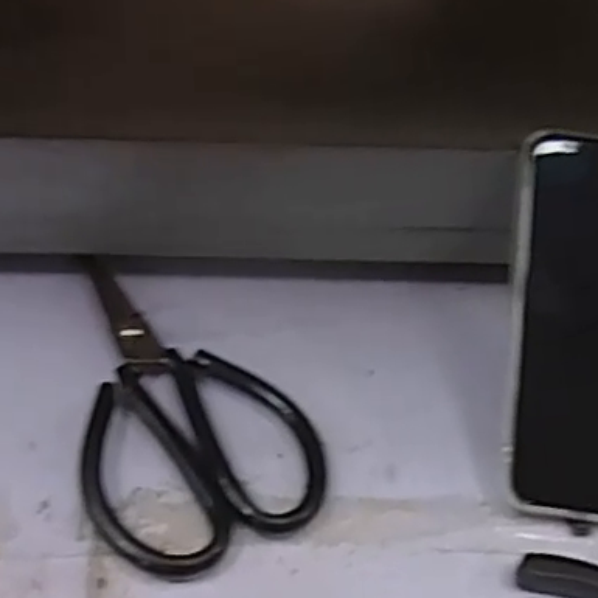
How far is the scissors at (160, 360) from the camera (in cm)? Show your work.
Edge pixels: (84, 270), (321, 444)
Physical size across the view ≈ 12.8 cm
Size in pixels = sqrt((321 - 84)^2 + (444 - 270)^2) = 294 px
Focal length ≈ 920 px
Depth = focal length * physical size / size in pixels = 920 * 12.8 / 294 = 40.1 cm
